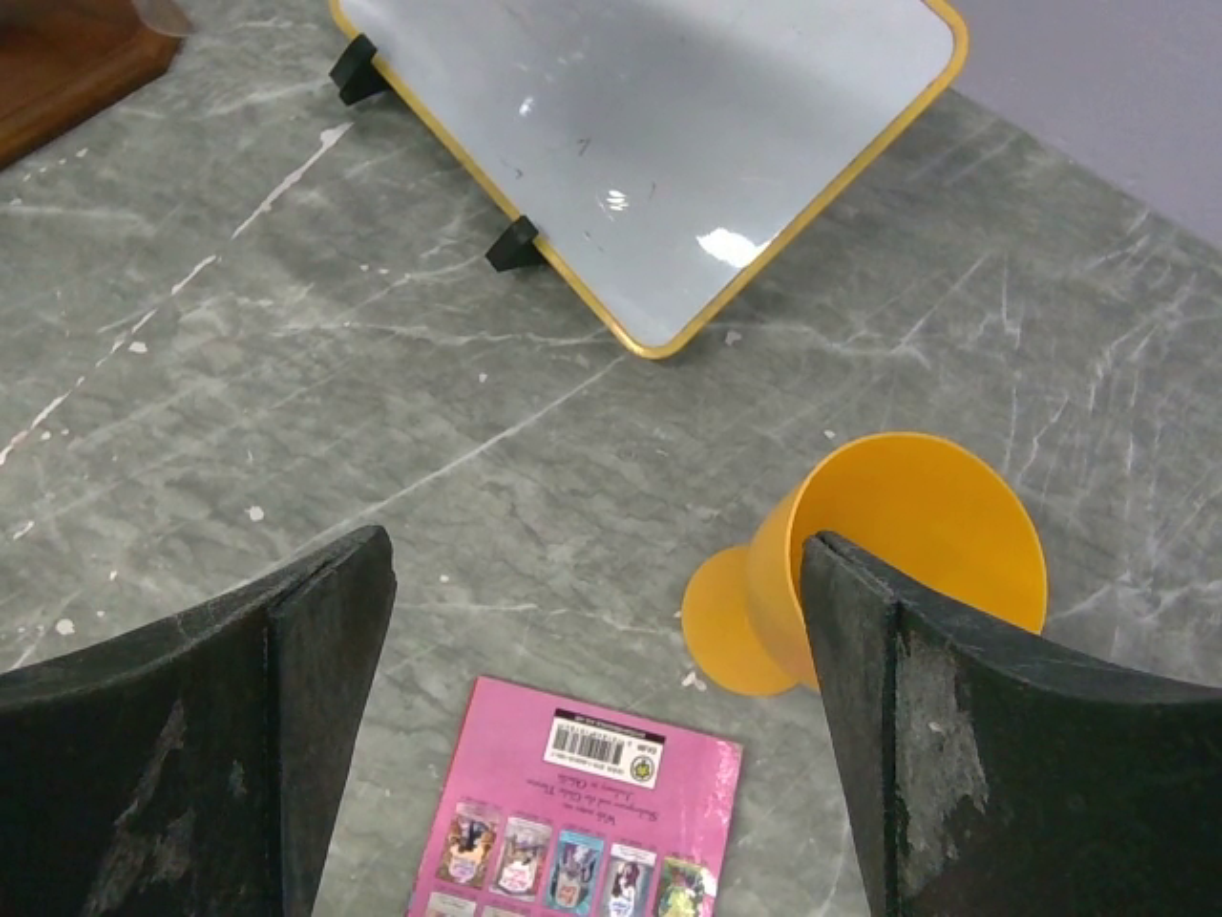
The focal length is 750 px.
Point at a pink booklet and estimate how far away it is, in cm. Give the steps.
Location: (583, 810)
Opposite edges: (441, 795), (720, 868)
Size in pixels = √((720 − 441)² + (868 − 795)²) = 288 px
Actual size ≈ 12.8 cm
Distance from the camera = focal length × actual size ÷ size in pixels = 750 × 12.8 ÷ 288 = 33.3 cm
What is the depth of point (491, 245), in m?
0.426
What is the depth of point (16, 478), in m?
0.358
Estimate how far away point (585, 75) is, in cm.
38.5
